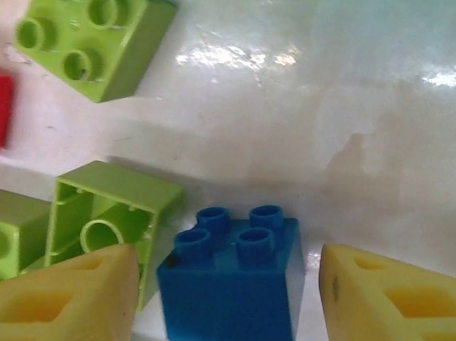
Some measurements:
After a quarter turn clockwise, is the blue brick at [232, 276] below or above the square lime brick at [93, 30]? Answer: Below
In a horizontally flipped, selfie-style version of this photo, is the square lime brick at [93, 30] on the left or right? Answer: Right
